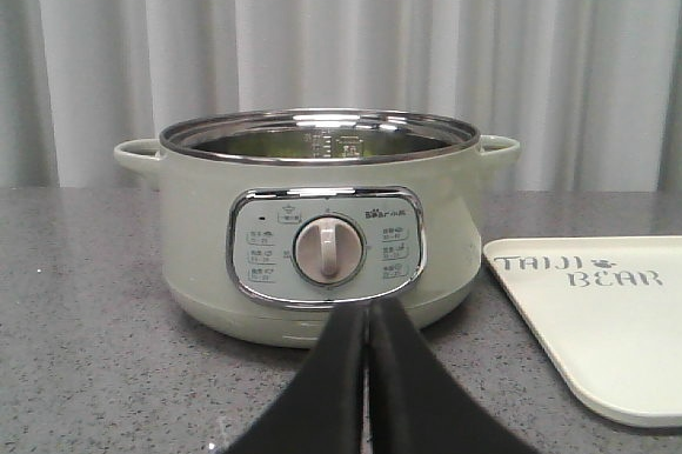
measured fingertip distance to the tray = 0.370 m.
